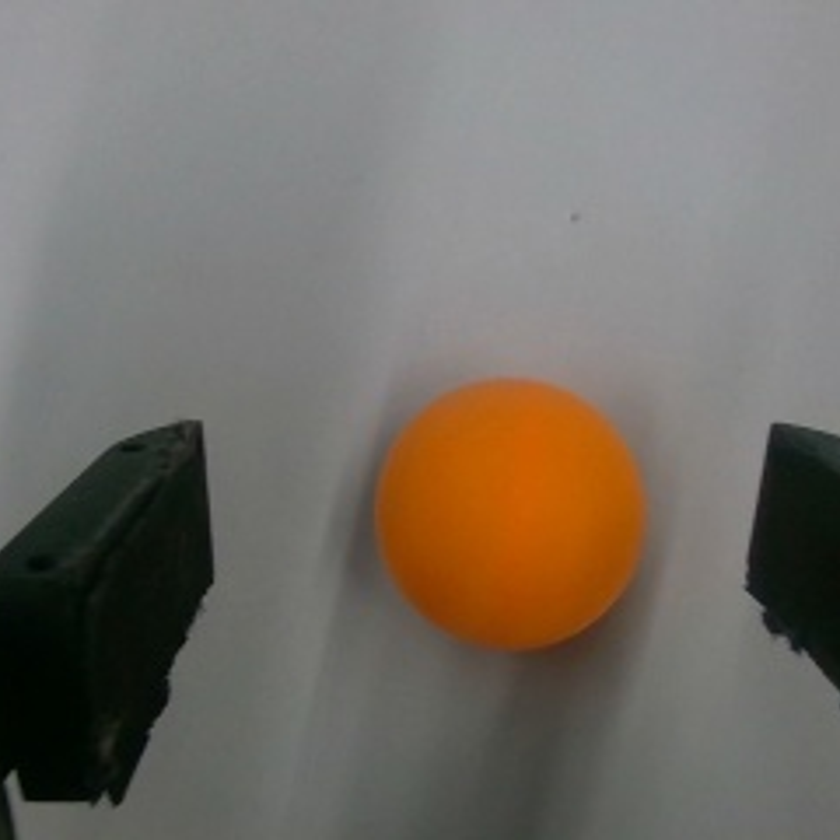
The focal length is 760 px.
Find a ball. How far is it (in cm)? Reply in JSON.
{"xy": [512, 516], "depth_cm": 10.8}
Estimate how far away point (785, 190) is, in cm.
14.1
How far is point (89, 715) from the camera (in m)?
0.07
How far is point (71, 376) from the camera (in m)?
0.16
